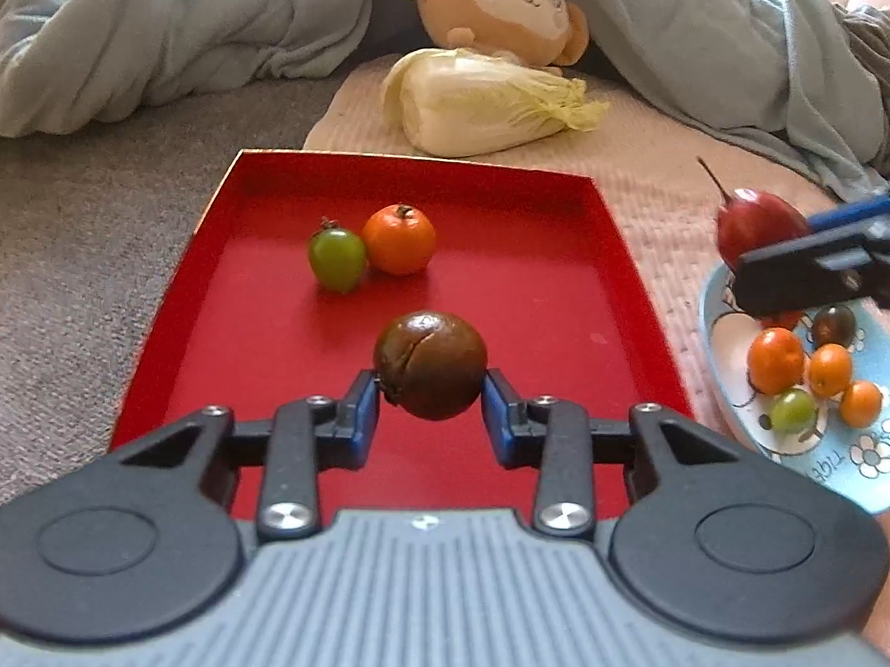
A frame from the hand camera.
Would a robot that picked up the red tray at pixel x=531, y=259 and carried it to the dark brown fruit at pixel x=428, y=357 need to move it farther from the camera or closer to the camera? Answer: Closer.
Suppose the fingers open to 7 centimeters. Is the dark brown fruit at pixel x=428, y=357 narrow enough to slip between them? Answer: Yep.
